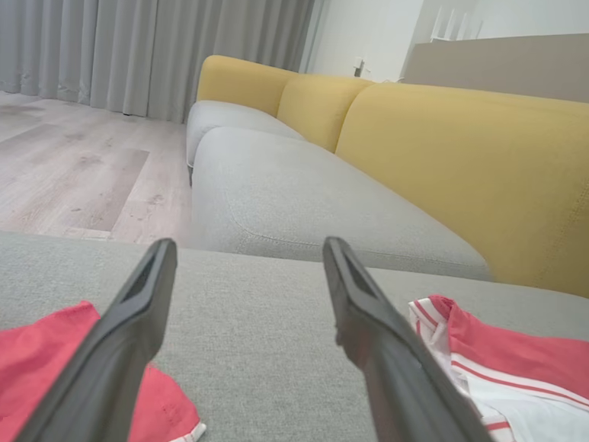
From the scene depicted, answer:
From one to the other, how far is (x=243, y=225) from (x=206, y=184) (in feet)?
1.17

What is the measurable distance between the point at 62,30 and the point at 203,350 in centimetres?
369.4

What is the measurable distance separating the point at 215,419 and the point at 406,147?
1126 mm

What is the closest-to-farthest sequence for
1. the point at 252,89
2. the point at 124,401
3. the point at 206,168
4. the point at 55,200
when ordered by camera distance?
the point at 124,401
the point at 206,168
the point at 55,200
the point at 252,89

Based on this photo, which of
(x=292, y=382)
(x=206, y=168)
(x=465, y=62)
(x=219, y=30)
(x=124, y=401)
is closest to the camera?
(x=124, y=401)

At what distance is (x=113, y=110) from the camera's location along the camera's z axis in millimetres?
3224

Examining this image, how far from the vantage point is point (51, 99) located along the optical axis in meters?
3.07

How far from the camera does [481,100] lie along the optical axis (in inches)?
39.74

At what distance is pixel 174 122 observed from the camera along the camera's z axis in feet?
11.00

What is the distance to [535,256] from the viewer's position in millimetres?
770

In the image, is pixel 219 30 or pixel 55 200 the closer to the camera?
pixel 55 200

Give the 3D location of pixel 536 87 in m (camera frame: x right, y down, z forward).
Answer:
(0.725, -0.405, 1.195)

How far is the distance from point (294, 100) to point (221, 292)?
220.1 centimetres

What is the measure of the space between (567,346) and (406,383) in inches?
13.87

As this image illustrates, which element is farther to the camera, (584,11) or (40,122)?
(40,122)

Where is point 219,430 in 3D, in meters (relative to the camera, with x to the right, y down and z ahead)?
(-0.043, 0.120, 0.208)

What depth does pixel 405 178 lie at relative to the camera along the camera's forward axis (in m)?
1.18

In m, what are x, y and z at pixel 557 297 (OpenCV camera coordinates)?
(0.391, 0.115, 0.598)

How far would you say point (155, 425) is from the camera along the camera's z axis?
0.609 ft

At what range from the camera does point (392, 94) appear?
4.541 ft

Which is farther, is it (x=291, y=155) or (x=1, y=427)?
(x=291, y=155)

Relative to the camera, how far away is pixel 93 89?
10.265 ft

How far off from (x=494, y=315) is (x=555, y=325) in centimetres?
8.9
